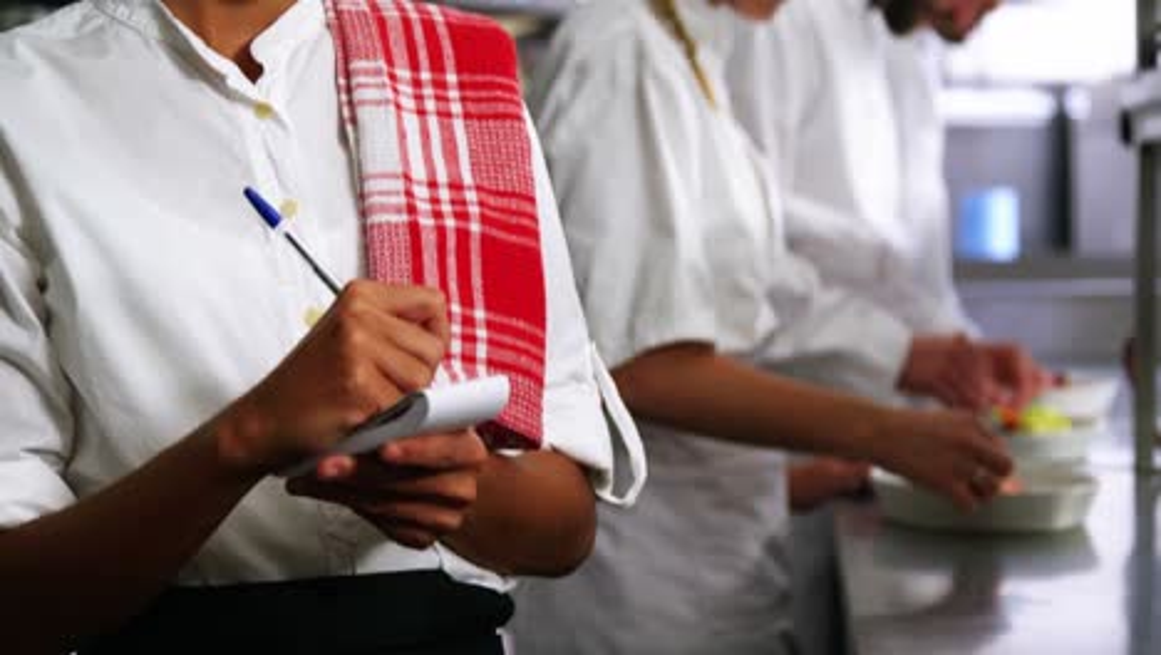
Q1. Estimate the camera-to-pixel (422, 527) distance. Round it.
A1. 6 feet

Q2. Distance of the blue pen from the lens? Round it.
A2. 7 feet

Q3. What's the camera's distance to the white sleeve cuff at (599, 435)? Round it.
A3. 7 feet

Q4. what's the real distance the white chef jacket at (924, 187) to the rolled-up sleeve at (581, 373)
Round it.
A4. 7 feet

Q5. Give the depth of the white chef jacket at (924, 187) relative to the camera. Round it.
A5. 14 feet

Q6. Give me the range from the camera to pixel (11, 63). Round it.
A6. 7 feet

